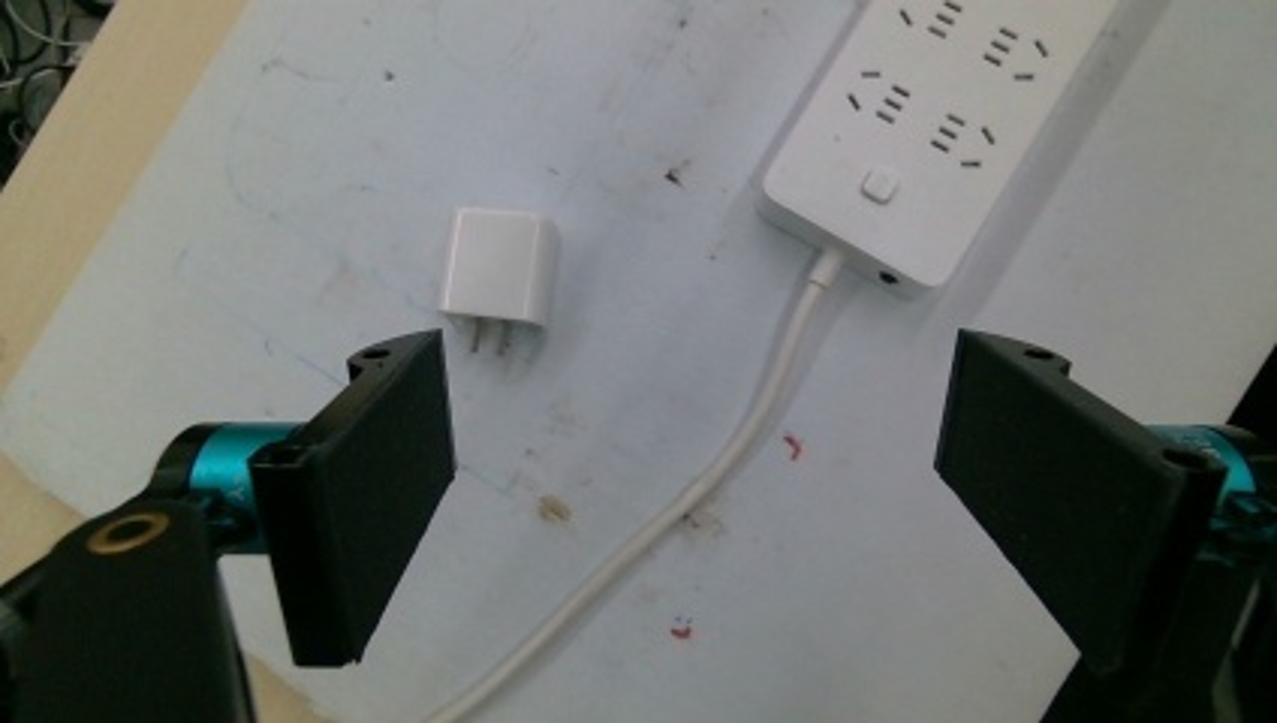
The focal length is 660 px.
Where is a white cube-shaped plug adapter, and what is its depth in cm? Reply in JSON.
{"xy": [504, 245], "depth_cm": 29.2}
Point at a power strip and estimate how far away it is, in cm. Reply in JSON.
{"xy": [908, 143], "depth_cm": 26.9}
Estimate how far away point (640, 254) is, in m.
0.31
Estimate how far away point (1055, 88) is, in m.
0.26
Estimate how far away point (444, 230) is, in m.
0.32
